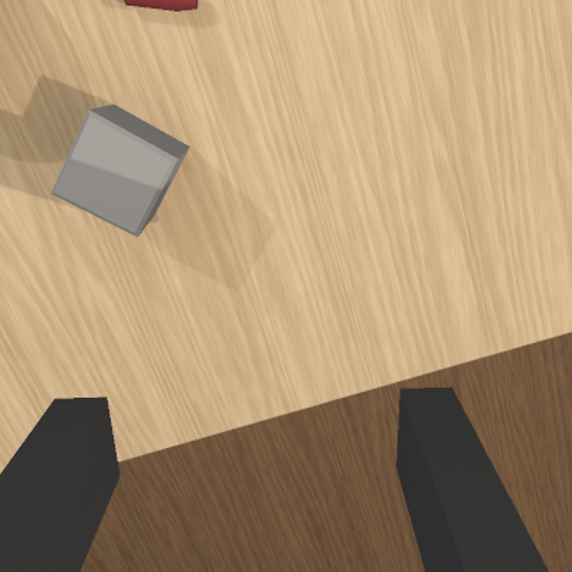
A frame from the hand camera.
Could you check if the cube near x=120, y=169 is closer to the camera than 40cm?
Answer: yes
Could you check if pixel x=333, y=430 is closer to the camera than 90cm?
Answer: no
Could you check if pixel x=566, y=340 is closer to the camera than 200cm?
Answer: yes
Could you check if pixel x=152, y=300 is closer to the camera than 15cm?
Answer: no
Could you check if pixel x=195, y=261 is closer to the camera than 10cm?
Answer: no
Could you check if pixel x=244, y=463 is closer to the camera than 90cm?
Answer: no
